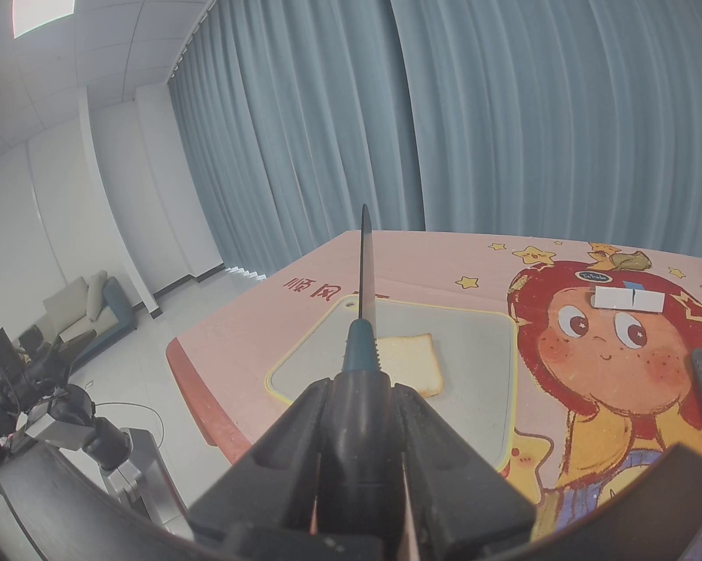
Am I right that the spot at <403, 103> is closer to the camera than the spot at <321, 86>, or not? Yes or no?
Yes.
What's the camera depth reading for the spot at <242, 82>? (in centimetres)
125 cm.
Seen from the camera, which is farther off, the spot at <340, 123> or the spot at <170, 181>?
The spot at <170, 181>.
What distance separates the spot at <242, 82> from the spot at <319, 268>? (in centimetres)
178 cm.
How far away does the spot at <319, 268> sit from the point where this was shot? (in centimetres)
50 cm.
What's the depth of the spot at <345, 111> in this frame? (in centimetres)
98 cm.
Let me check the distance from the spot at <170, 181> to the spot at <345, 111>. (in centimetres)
282 cm.
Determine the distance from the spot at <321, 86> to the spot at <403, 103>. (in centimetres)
49 cm.
